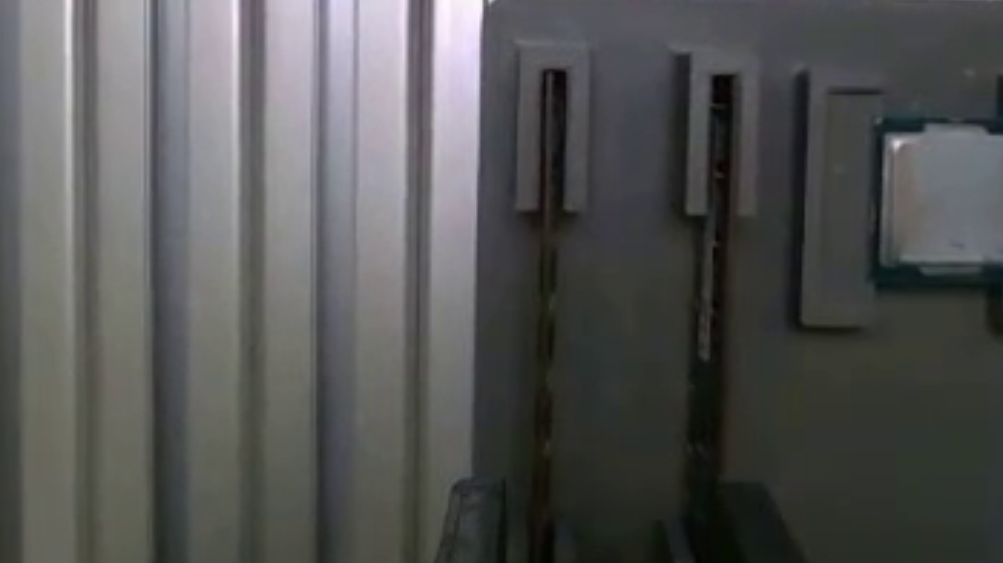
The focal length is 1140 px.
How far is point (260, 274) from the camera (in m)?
0.27
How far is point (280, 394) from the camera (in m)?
0.27
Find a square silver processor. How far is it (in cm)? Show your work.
Position in the image: (952, 179)
Endpoints: (950, 273), (955, 124)
Span in pixels = sqrt((955 - 950)**2 + (273 - 124)**2) = 149 px
Actual span ~ 3.3 cm
Distance = focal length * actual span / span in pixels = 1140 * 3.3 / 149 = 25.2 cm
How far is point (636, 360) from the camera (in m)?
0.26
